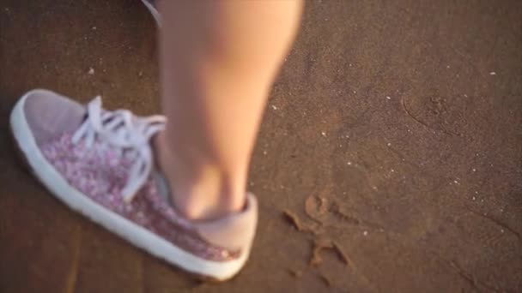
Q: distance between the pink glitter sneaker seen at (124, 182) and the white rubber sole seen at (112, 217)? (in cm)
3.3

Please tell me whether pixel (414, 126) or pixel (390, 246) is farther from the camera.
pixel (414, 126)

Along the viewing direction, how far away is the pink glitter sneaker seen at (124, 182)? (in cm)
78.4

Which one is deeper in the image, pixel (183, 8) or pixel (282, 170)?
pixel (282, 170)

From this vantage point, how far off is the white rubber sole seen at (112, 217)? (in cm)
78.6

